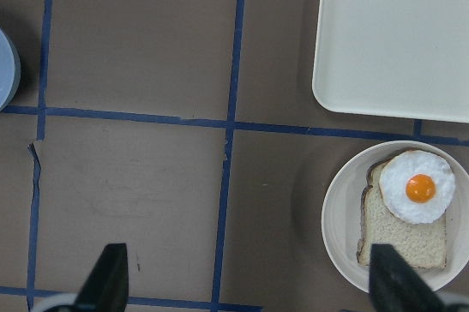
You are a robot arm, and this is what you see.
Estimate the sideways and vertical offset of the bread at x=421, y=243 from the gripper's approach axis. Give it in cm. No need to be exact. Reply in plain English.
Aligning the claw with the bread at x=421, y=243 in the gripper's frame takes 24 cm to the right and 14 cm down.
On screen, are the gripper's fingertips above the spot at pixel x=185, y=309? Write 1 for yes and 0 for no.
1.
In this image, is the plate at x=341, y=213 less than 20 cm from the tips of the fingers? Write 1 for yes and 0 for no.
0
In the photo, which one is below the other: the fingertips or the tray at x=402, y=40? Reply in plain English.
In the photo, the fingertips are below the tray at x=402, y=40.
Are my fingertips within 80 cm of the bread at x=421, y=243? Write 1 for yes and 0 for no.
1
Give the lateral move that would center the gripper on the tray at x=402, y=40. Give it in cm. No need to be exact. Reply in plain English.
I need to move sideways to line up with the tray at x=402, y=40, and the move is 23 cm to the right.
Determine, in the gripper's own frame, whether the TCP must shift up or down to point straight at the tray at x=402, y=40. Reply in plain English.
For pointing at the tray at x=402, y=40, the required vertical shift in the end effector's frame is up.
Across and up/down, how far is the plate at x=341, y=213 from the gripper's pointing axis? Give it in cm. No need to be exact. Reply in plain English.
The in-plane displacement from the gripper axis to the plate at x=341, y=213 amounts to 15 cm to the right and 11 cm down.
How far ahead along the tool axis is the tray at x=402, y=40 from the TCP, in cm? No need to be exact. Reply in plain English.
Along where the gripper points, the separation between its tips and the tray at x=402, y=40 is 35 cm.
